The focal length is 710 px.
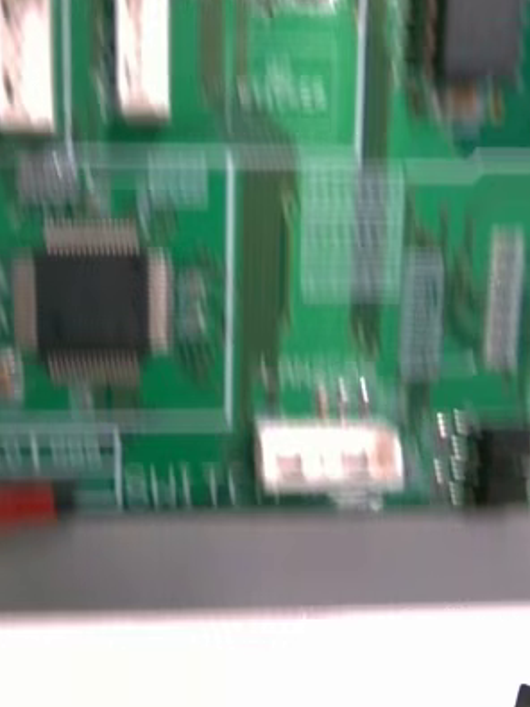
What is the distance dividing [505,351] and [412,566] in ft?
0.073

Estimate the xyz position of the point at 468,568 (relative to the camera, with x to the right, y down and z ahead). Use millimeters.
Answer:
(20, 21, 70)

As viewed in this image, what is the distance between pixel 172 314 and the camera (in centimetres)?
6.1

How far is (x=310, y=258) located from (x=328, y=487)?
0.83 inches

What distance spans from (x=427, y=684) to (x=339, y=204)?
21.5 centimetres

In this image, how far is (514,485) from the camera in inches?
2.63

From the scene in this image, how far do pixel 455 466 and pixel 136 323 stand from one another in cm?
3.2

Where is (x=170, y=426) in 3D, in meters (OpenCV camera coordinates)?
(-0.009, 0.007, 0.063)

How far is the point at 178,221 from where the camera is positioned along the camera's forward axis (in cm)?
6.0

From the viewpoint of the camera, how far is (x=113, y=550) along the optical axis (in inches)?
2.55

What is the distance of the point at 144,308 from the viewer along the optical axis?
0.199 feet

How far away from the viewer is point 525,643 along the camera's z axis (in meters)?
0.235

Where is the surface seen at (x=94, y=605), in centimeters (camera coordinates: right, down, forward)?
(-1.6, 2.4, 6.5)

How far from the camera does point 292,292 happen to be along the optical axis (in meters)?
0.062

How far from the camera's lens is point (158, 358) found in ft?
0.203

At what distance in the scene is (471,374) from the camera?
66 millimetres

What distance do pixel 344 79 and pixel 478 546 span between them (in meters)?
0.045

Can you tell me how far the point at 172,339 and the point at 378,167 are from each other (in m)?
0.023
